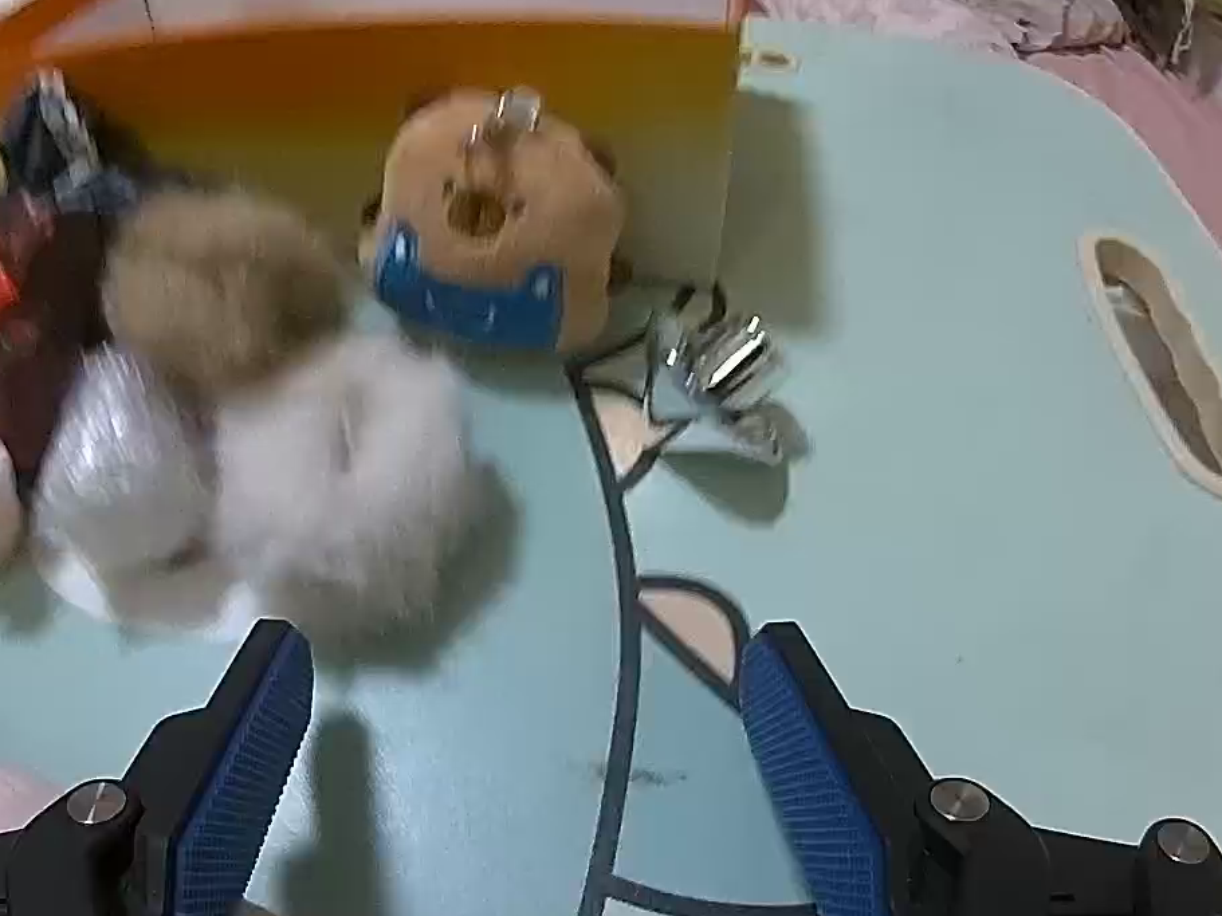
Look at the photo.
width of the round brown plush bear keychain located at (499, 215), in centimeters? 5cm
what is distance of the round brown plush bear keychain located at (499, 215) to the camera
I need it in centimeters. 15cm
